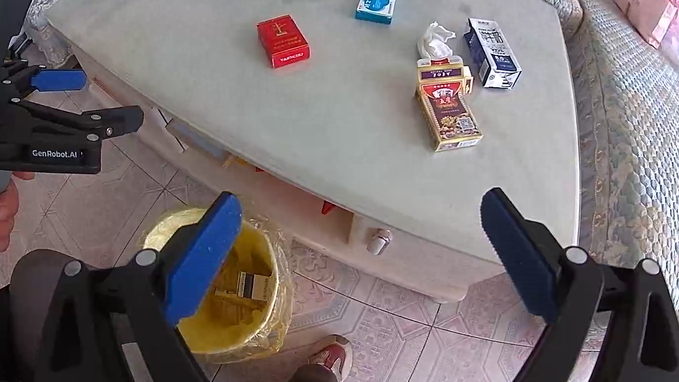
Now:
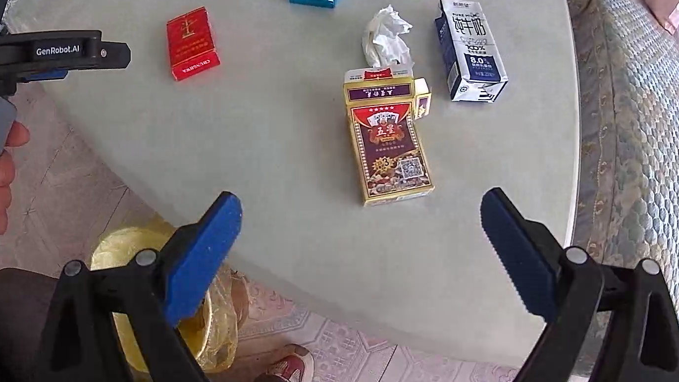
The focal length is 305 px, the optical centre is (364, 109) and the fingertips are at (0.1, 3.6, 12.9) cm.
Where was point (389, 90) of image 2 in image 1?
[447, 72]
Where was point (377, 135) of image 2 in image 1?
[440, 103]
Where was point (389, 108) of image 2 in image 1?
[447, 85]
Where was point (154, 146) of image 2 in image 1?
[261, 114]
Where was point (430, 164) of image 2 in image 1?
[477, 122]
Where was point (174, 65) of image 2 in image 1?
[273, 55]
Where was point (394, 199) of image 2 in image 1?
[458, 144]
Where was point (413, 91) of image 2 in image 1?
[463, 73]
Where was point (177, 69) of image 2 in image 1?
[276, 57]
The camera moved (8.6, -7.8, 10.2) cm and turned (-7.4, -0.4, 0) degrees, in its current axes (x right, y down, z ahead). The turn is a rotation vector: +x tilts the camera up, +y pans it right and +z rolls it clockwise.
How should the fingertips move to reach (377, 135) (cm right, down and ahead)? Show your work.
Same point in image 1: (440, 103)
Lens distortion: small
Corrected for the turn = (440, 103) rotated by (7.4, 0.4, 0) degrees = (443, 63)
Disparity in y = 63 - 135 = -72 px
Pixels from centre = 63 - 109 = -46 px
Depth = (focal length * move down - pixels from centre * move ahead) / disparity = (305 * (-7.8) - (-46) * 10.2) / (-72) = (-2379 - (-469.2)) / (-72) = -1909.8 / (-72) = 26.5 cm
Right of the camera = (x - centre x) * depth / focal length = (377 - 364) * 26.5 / 305 = 1.1 cm
Down from the camera = (y - centre y) * depth / focal length = (135 - 109) * 26.5 / 305 = 2.3 cm
Offset = (right, down, depth) - fingertips = (1.1, 2.3, 26.5) - (0.1, 3.6, 12.9) = (1.0, -1.3, 13.6) cm
Between the fingers? no
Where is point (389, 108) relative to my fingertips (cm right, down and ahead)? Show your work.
Same point in image 1: (447, 85)
Lens distortion: small
Corrected for the turn = (447, 85) rotated by (7.4, 0.4, 0) degrees = (451, 45)
Disparity in y = 45 - 108 = -63 px
Pixels from centre = 45 - 109 = -64 px
Depth = (focal length * move down - pixels from centre * move ahead) / disparity = (305 * (-7.8) - (-64) * 10.2) / (-63) = (-2379 - (-652.8)) / (-63) = -1726.2 / (-63) = 27.4 cm
Right of the camera = (x - centre x) * depth / focal length = (389 - 364) * 27.4 / 305 = 2.2 cm
Down from the camera = (y - centre y) * depth / focal length = (108 - 109) * 27.4 / 305 = -0.1 cm
Offset = (right, down, depth) - fingertips = (2.2, -0.1, 27.4) - (0.1, 3.6, 12.9) = (2.1, -3.7, 14.5) cm
Between the fingers? no
